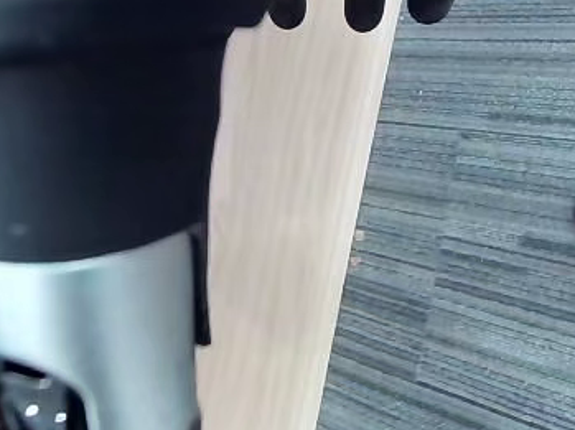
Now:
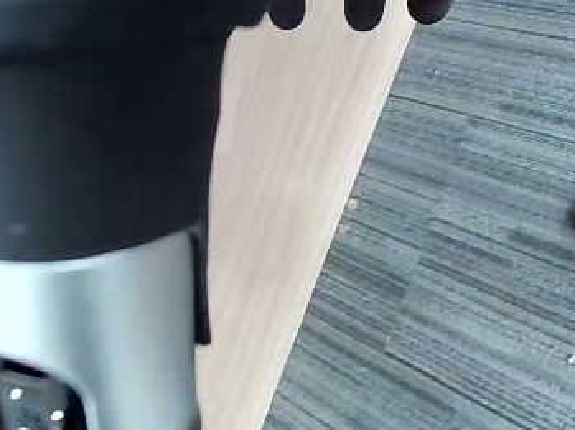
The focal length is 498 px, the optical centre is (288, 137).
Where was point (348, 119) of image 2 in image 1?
[341, 151]
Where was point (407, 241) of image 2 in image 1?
[420, 264]
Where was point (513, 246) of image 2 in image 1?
[526, 252]
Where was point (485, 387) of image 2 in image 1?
[525, 404]
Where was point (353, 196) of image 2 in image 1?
[359, 227]
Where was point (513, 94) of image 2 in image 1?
[498, 102]
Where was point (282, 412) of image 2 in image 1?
out of view
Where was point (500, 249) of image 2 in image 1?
[513, 258]
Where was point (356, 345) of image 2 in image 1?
[387, 379]
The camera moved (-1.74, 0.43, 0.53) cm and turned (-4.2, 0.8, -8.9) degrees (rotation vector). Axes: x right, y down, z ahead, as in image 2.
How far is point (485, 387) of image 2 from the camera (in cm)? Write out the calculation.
Same point in image 1: (525, 404)
Lens distortion: small
Corrected for the turn = (525, 404) rotated by (4.2, -0.8, 8.9) degrees = (468, 388)
Disparity in x = 468 - 485 = -17 px
Pixels from centre = 468 - 288 = 180 px
Depth = (focal length · move right - pixels from centre · move ahead) / disparity = (498 · (-1.74) - 180 · 0.53) / (-17) = (-866.52 - 95.4) / (-17) = -961.92 / (-17) = 56.6 cm
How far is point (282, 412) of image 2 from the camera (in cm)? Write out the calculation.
Same point in image 1: out of view, so can't triangulate
Estimated depth ≈ 67.3 cm
